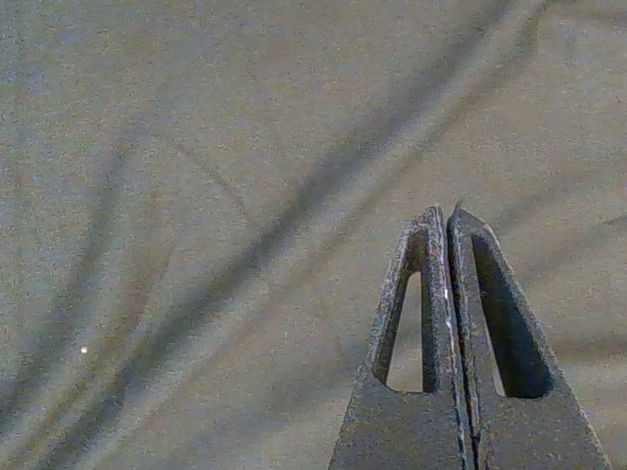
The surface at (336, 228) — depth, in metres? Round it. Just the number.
0.20
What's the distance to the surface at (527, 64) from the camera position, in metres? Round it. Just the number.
0.21
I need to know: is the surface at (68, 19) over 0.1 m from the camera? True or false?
True.
